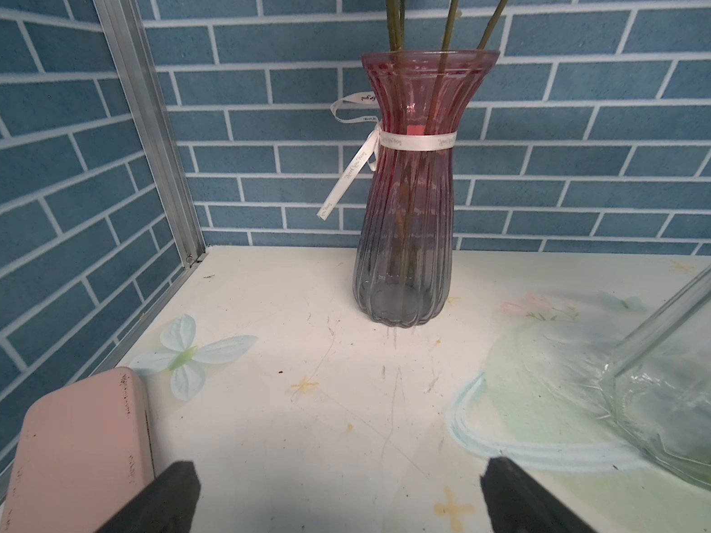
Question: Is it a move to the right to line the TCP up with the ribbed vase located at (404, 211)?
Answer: yes

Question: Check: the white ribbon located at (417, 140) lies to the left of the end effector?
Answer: no

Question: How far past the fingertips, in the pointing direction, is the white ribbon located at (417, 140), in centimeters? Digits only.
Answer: 19.3

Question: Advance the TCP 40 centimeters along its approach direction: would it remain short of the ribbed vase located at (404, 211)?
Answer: no

